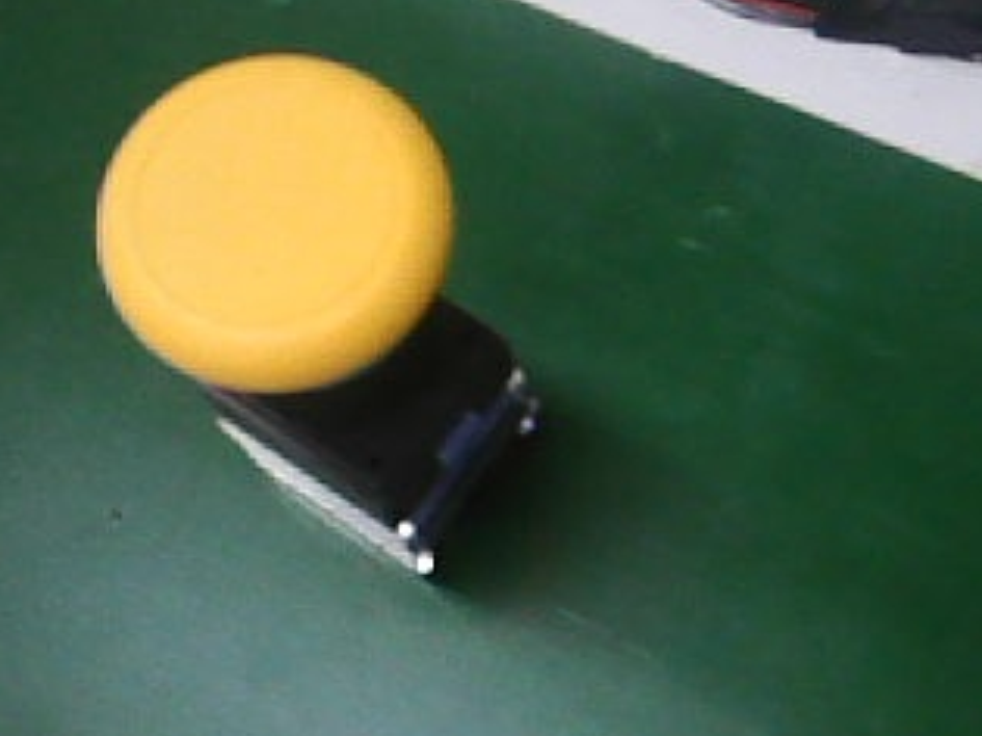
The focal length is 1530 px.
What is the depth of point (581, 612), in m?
0.225
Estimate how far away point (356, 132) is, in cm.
15.6
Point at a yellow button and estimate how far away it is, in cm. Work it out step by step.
Position in the image: (275, 204)
Opposite edges: (98, 222), (450, 222)
Span in the image = 450 - 98 = 352 px
Real span ≈ 3.6 cm
Depth = focal length × real span / span in the image = 1530 × 3.6 / 352 = 15.6 cm
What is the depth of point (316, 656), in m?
0.226
